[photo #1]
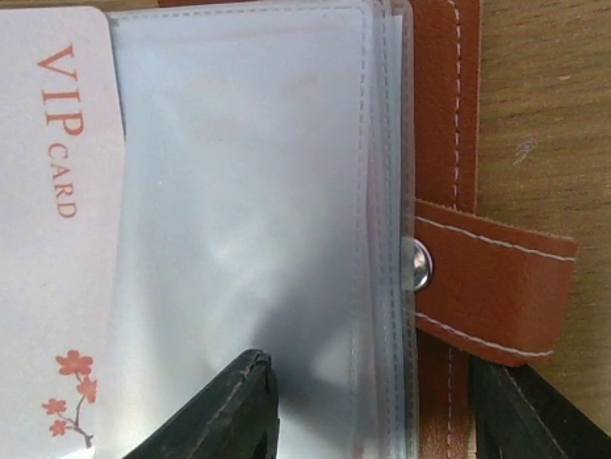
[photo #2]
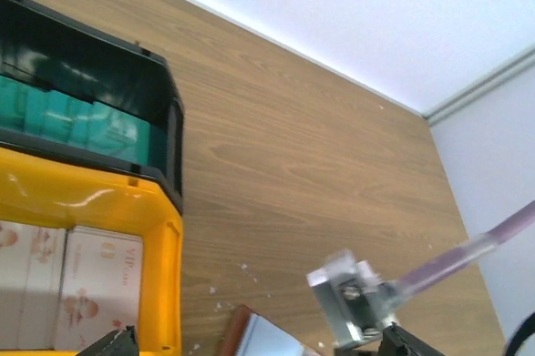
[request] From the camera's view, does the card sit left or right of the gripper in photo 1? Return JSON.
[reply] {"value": "left"}
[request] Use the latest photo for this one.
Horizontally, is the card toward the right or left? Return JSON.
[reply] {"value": "left"}
